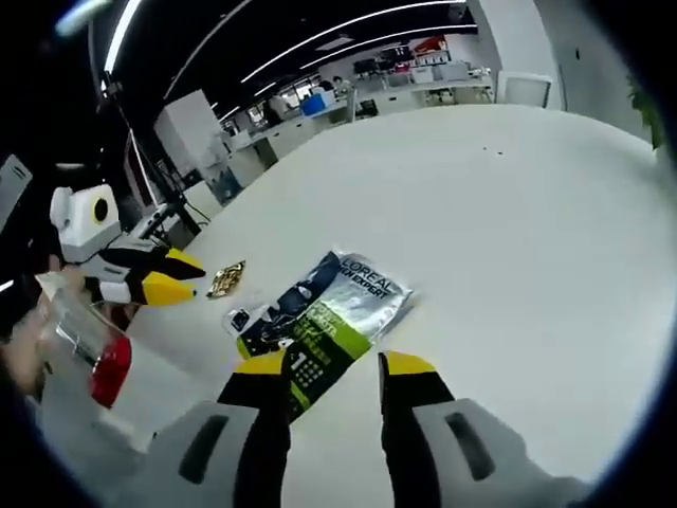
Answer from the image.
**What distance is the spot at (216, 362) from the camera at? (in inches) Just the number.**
7.5

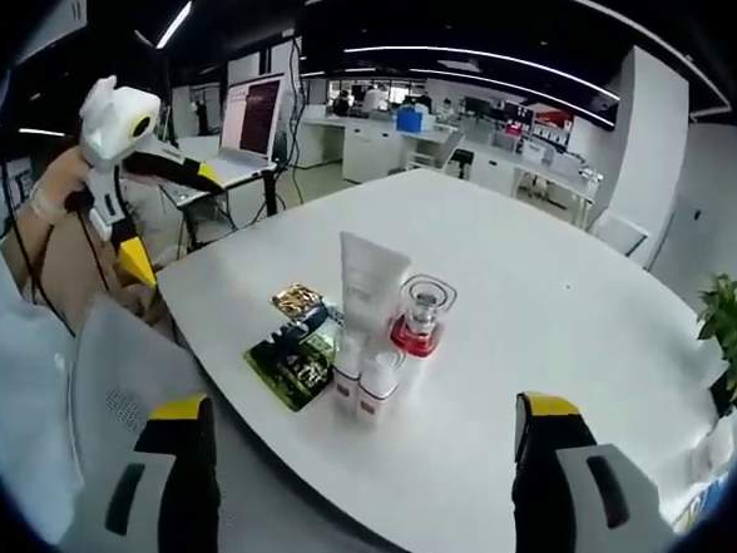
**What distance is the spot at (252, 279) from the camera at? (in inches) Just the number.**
17.0

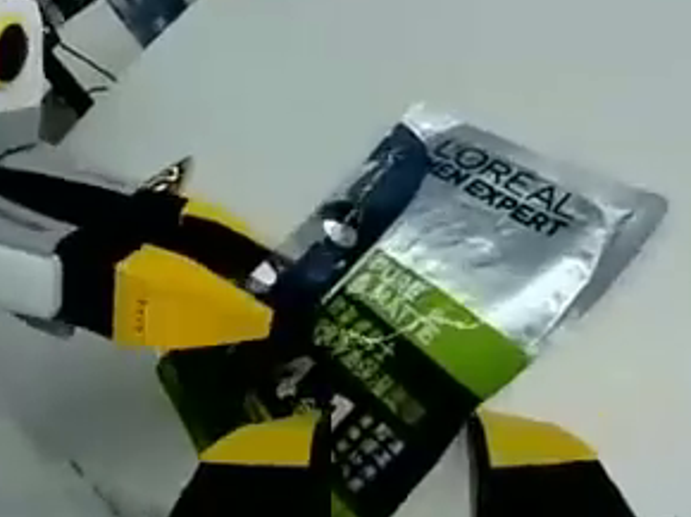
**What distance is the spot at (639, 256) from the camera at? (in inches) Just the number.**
5.0

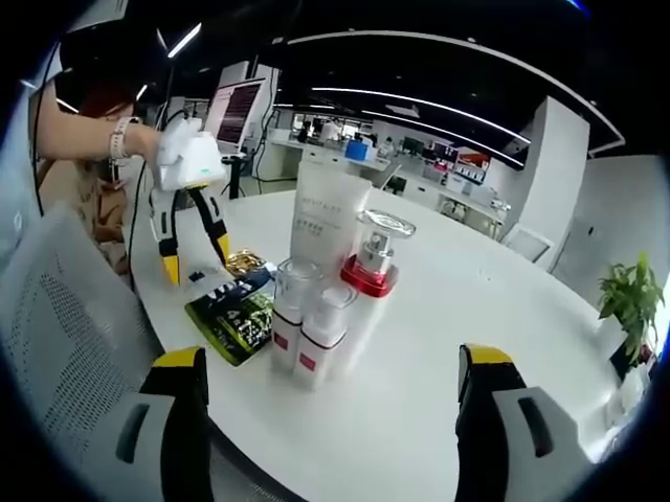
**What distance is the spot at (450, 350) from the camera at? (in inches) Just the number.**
10.0

